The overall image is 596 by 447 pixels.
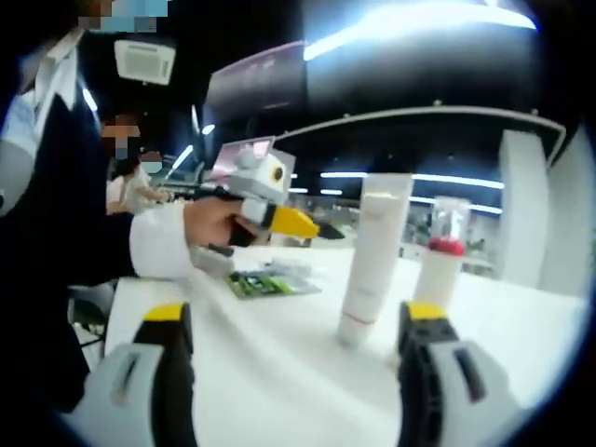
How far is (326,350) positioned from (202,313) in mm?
145

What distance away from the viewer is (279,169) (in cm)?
29.5

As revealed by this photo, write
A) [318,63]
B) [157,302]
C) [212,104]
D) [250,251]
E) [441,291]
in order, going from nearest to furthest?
1. [441,291]
2. [157,302]
3. [250,251]
4. [212,104]
5. [318,63]

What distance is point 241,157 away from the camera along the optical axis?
0.898ft

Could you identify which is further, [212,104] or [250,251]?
[212,104]

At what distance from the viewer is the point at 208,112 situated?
2.872ft

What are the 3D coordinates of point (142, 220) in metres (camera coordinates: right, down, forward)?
(-0.219, 0.000, 0.213)

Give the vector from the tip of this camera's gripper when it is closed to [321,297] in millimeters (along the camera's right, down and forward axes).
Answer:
(32, 77, 189)

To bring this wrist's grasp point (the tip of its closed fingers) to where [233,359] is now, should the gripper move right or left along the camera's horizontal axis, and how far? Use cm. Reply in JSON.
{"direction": "left", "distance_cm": 6.6}

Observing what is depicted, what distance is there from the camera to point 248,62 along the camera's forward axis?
2.300 ft

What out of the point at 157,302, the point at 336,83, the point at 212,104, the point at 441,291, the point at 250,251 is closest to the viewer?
the point at 441,291

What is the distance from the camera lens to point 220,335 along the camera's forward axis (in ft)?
0.53

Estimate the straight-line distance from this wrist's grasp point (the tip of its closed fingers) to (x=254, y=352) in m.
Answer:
0.09

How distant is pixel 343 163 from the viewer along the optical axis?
5062mm

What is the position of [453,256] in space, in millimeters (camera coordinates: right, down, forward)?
(133, 30, 123)

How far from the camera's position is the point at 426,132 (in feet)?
8.88

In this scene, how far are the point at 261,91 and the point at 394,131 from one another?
10.996 feet

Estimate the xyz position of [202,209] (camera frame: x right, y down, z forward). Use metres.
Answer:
(-0.131, -0.016, 0.250)

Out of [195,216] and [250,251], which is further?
[250,251]

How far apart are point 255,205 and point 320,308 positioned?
180mm

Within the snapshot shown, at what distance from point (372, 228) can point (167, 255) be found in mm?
261

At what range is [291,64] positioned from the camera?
1.999 ft

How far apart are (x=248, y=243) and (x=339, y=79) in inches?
113.17

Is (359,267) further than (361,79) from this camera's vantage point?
No

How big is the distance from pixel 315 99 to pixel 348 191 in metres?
2.89

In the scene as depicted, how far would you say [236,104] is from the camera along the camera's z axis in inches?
30.47

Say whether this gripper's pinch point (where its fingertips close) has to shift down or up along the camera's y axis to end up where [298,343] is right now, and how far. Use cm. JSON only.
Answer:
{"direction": "down", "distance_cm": 7.3}
